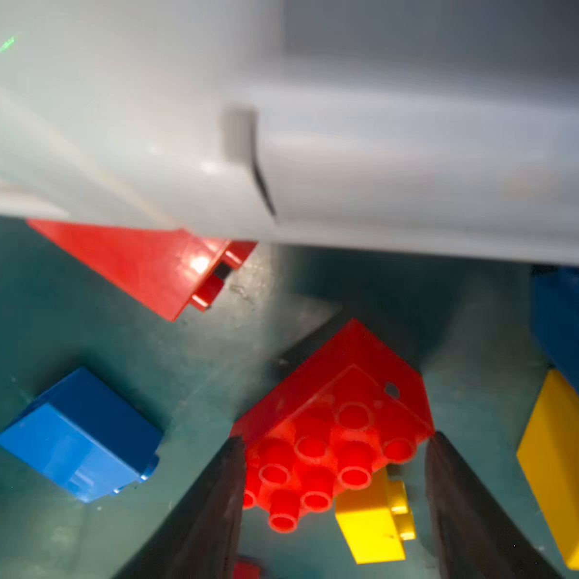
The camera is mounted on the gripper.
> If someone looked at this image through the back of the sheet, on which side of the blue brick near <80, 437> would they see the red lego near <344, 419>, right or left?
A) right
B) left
B)
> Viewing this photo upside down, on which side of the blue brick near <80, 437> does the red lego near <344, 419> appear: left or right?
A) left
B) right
A)
